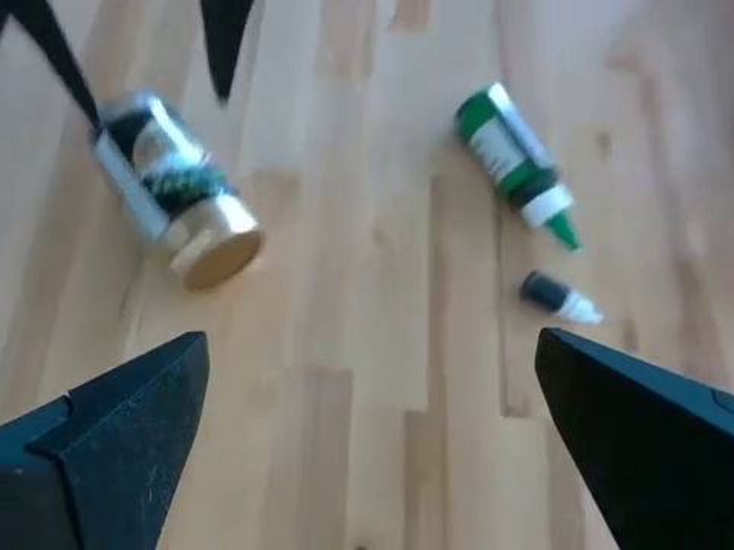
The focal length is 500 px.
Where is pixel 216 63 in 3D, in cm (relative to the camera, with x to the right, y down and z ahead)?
(-7.4, -10.3, 23.7)

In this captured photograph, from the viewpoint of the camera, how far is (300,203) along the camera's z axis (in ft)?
1.06

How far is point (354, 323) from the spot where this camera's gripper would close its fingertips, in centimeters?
19.1

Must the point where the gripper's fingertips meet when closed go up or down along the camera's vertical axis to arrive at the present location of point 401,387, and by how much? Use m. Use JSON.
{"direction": "down", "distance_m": 0.047}

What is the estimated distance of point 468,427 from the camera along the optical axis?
28.7cm

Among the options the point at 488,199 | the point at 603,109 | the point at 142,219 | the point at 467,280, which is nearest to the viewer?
the point at 142,219

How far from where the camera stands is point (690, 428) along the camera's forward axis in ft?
0.23

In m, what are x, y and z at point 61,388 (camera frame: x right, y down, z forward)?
(-0.171, 0.064, 0.267)

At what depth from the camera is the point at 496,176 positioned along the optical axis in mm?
327

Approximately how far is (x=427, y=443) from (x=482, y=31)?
312mm

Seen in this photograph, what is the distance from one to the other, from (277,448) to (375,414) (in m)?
0.06

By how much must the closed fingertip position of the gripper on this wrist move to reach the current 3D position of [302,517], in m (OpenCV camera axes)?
(-0.038, 0.110, 0.151)

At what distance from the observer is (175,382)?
8.5 centimetres

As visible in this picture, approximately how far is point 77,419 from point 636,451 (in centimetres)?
8.4

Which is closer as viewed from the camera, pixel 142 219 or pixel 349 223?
pixel 142 219

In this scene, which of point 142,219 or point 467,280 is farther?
point 467,280

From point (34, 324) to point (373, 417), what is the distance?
20.5cm

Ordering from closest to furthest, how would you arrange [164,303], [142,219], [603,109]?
[142,219], [164,303], [603,109]

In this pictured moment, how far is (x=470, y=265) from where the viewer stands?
1.056 feet

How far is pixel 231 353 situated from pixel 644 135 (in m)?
0.33

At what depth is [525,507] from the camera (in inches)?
10.85

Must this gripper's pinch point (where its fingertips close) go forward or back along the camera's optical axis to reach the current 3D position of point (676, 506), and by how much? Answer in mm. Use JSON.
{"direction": "back", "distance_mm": 35}

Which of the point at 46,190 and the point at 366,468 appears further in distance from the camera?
the point at 46,190

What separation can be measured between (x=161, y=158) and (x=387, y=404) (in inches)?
7.29

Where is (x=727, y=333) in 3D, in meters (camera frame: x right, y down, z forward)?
(0.227, 0.037, 0.325)

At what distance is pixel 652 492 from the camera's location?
7.9cm

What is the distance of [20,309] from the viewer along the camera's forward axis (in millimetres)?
279
